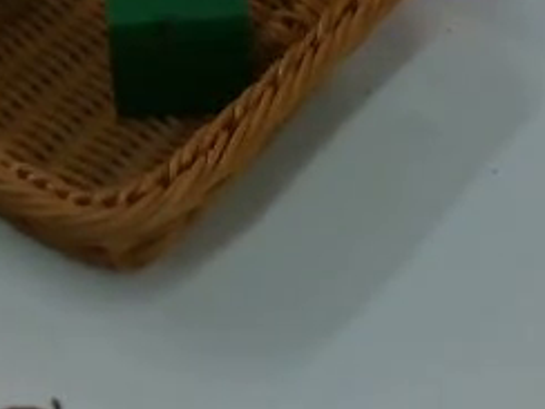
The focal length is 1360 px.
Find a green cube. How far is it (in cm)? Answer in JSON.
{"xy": [179, 25], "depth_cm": 46.9}
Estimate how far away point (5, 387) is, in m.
0.445
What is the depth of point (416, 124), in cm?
51.5
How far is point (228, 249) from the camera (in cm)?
47.8
